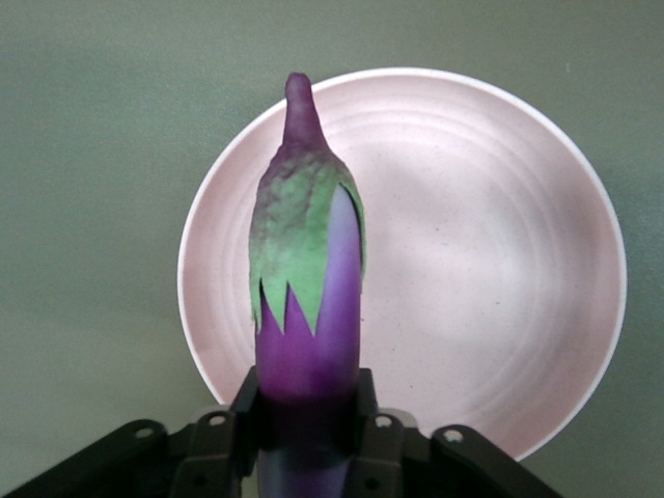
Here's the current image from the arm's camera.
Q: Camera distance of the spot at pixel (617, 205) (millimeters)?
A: 186 mm
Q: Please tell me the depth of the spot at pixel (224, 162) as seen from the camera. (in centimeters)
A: 17.4 cm
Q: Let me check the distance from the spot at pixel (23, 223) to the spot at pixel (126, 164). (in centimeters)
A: 7.1 cm
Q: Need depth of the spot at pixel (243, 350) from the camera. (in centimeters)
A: 20.8 cm
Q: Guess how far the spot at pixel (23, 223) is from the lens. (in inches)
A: 8.6 in
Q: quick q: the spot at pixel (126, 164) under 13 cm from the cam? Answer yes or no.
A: no
